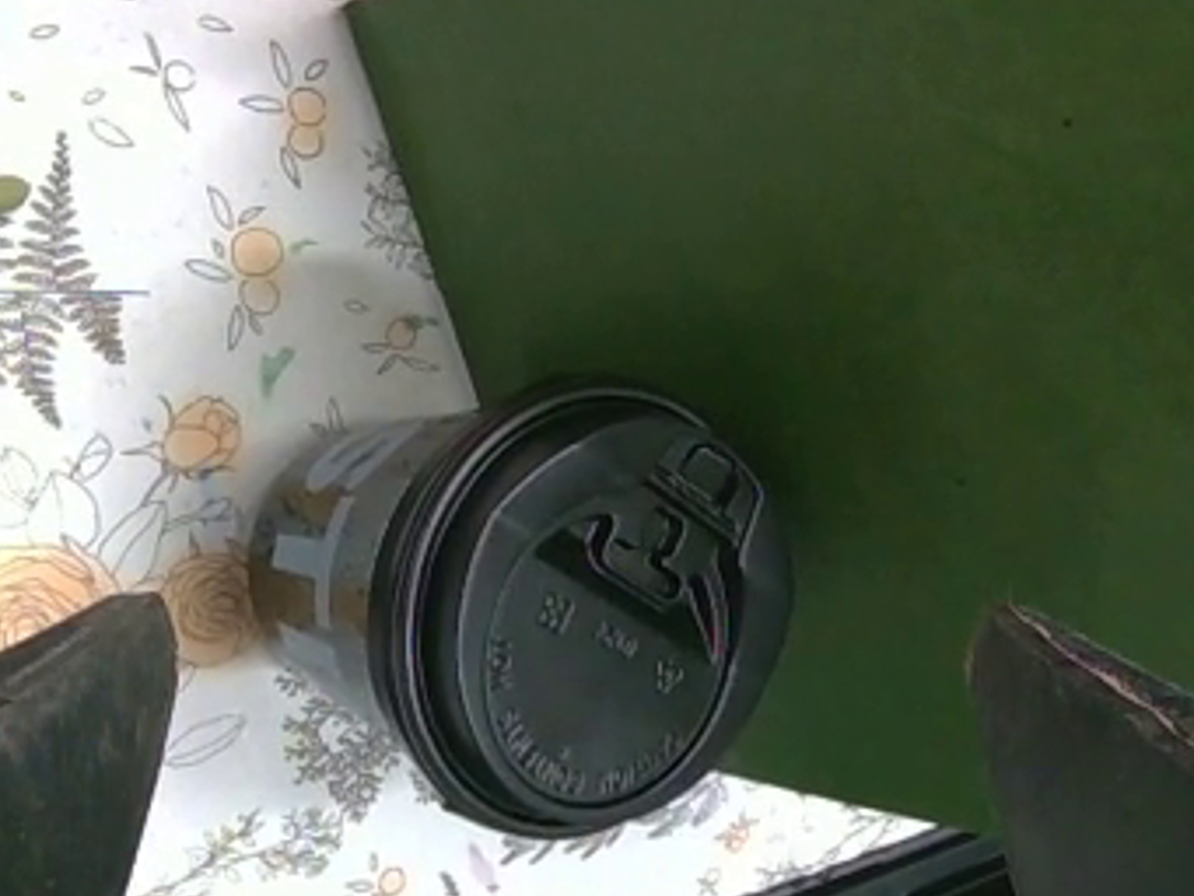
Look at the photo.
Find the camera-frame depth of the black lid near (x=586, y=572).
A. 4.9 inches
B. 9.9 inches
B
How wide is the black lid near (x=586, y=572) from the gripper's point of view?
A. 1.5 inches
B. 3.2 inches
B
